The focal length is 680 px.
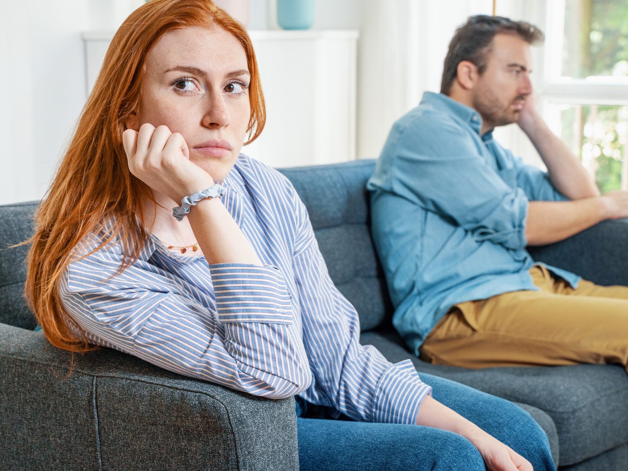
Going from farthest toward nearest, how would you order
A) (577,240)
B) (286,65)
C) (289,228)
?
1. (286,65)
2. (577,240)
3. (289,228)

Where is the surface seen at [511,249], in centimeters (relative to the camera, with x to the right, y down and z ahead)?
(57, 4, 199)

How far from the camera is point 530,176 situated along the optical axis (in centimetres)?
226

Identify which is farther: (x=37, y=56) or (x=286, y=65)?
(x=286, y=65)

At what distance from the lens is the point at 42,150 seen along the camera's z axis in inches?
105

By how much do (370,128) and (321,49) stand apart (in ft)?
1.69

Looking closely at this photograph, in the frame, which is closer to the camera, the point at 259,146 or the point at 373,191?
the point at 373,191

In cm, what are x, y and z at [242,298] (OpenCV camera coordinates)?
(-9, 8, 90)

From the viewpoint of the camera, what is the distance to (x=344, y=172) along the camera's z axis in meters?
1.96

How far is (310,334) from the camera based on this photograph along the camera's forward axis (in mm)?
1173

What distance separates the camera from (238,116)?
3.33ft

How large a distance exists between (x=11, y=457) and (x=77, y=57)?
82.2 inches

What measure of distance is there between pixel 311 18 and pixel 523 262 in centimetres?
182

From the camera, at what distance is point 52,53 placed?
2.64 meters

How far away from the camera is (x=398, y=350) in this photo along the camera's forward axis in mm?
1819

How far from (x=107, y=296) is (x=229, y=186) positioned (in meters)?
0.33

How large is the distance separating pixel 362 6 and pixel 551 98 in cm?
107

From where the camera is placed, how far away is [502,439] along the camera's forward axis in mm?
1097

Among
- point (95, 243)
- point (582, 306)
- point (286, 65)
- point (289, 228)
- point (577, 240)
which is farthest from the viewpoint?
point (286, 65)

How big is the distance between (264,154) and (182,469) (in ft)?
8.06

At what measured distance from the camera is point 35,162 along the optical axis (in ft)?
8.67

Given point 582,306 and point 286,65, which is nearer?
point 582,306

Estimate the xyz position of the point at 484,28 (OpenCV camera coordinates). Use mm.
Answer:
(528, -643, 2128)
